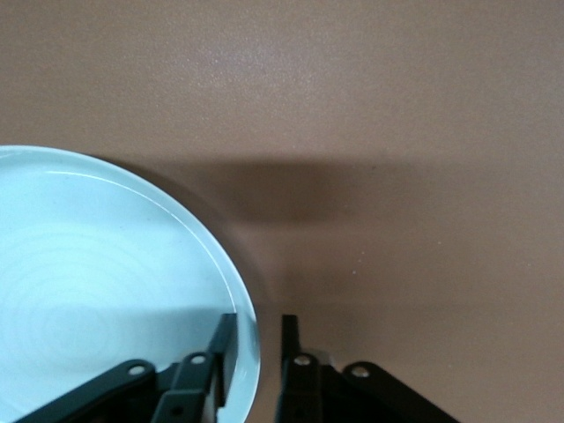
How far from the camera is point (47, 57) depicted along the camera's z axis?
141 mm

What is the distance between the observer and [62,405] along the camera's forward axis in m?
0.095

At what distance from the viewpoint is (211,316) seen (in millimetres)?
167

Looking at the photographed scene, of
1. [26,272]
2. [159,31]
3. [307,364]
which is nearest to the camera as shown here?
[307,364]

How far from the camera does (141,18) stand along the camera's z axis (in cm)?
13.8

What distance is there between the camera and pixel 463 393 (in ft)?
0.601

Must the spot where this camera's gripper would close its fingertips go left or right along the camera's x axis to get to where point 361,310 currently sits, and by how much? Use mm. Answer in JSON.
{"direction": "right", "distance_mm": 50}

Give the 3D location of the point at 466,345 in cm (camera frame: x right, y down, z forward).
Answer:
(9.5, 6.9, 17.6)

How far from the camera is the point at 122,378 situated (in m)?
0.106

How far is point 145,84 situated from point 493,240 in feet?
0.574

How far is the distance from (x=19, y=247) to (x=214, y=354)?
0.110 meters

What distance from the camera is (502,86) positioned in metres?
0.147

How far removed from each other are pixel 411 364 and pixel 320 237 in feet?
0.283

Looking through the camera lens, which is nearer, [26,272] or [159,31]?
[159,31]

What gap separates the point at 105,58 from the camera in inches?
5.57

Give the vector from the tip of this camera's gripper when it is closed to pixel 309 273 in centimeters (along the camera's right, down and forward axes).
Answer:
(2.3, -3.0, 0.1)

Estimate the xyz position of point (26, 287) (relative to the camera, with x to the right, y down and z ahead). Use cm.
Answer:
(-12.4, 3.6, 16.3)

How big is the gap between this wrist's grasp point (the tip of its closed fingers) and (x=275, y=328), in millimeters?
10

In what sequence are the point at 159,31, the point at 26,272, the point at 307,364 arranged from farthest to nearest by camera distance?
1. the point at 26,272
2. the point at 159,31
3. the point at 307,364

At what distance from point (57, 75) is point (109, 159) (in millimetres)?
39

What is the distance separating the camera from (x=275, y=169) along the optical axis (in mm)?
153

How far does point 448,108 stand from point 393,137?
27 millimetres

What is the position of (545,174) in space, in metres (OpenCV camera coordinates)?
(0.121, -0.018, 0.156)

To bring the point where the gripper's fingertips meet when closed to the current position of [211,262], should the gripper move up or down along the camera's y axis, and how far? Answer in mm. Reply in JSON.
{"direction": "up", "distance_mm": 36}

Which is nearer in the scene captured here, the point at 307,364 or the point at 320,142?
the point at 307,364

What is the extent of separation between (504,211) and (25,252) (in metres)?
0.227
